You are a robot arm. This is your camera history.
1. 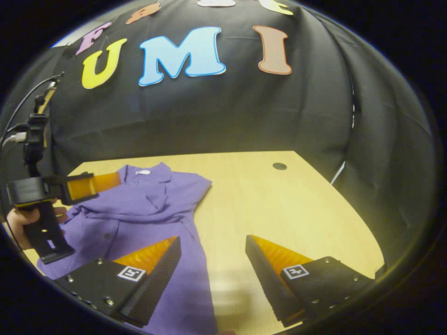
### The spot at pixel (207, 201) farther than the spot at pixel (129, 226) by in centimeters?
approximately 9.9cm

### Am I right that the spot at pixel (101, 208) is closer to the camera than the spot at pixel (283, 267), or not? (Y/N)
N

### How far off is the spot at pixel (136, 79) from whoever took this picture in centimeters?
approximately 44.2cm

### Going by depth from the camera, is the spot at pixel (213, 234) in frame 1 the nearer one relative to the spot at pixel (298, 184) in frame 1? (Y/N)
Y

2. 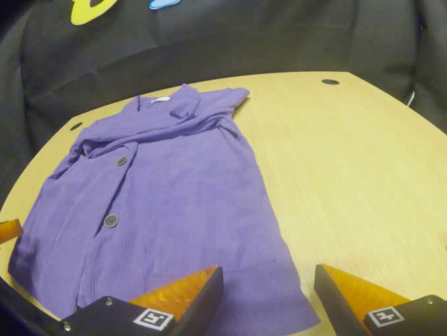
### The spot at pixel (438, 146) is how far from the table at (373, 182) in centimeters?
approximately 19.8cm

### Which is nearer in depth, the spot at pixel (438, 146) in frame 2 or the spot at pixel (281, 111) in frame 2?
the spot at pixel (438, 146) in frame 2

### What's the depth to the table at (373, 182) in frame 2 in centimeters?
approximately 21.1cm

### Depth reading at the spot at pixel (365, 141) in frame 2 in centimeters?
approximately 27.7cm

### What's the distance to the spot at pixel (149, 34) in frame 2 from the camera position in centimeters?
approximately 55.7cm

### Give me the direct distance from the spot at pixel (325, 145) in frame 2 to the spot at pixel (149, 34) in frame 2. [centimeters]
approximately 69.4cm

